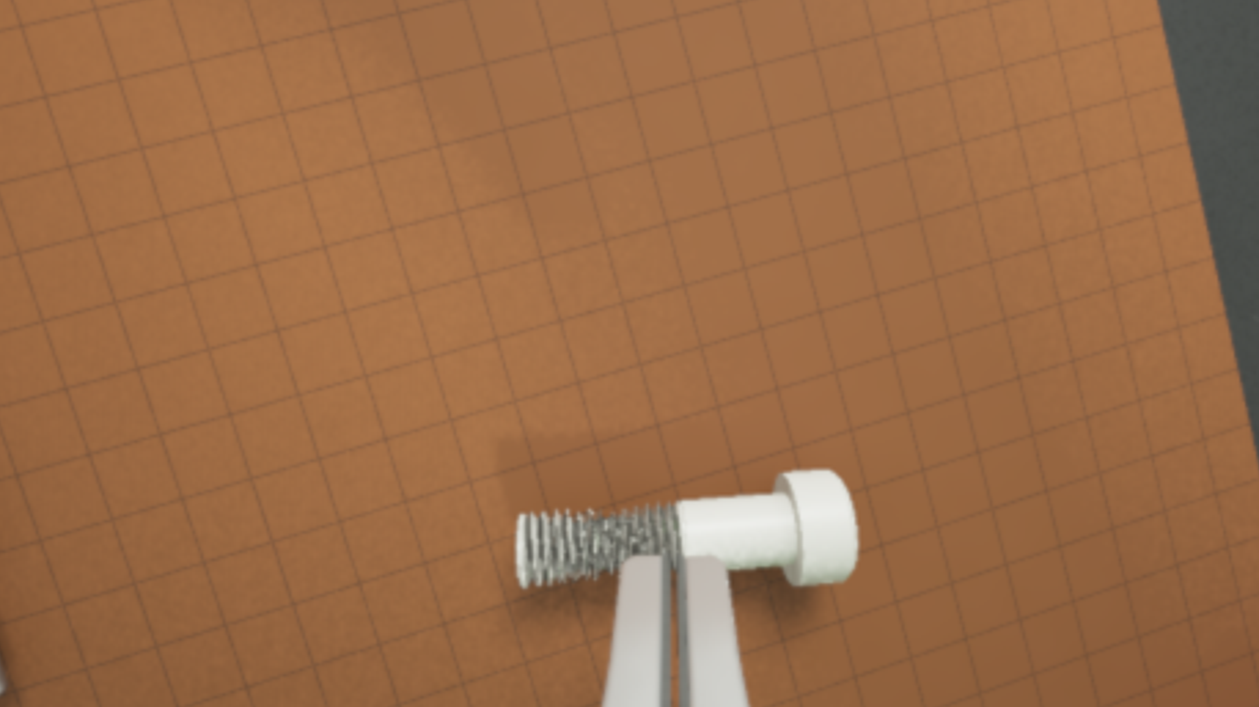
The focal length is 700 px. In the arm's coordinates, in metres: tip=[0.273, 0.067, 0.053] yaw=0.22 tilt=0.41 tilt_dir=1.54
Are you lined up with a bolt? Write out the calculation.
Bolt: at (716, 526)
Going straight down, the gripper lands at: (645, 472)
Offset right in the picture ≈ 0.014 m
Offset up in the picture ≈ -0.007 m
Picture right, in the arm's axes = (cos(yaw), sin(yaw)) = (cos(0.22), sin(0.22)) = (0.976, 0.218)
Picture up, in the arm's axes = (-sin(yaw), cos(yaw)) = (-0.218, 0.976)
Move = offset right × picture right + offset up × picture up = 0.014 × (0.976, 0.218) + (-0.007) × (-0.218, 0.976) = (0.015, -0.004) m
Target = tip + move = (0.273, 0.067) + (0.015, -0.004) = (0.288, 0.063) m
Distance to move = √(0.015² + (-0.004)²) = 0.016 m
Lined up (within 0.02 m)? 0.016 < 0.02, so yes
